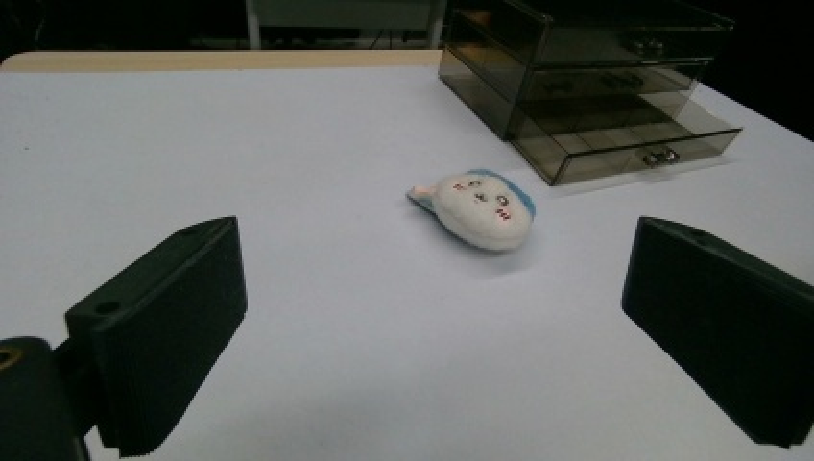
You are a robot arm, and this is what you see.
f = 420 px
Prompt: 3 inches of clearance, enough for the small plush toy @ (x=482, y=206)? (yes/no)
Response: yes

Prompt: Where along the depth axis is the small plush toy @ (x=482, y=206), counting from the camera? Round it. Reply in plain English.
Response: About 10 inches from the camera.

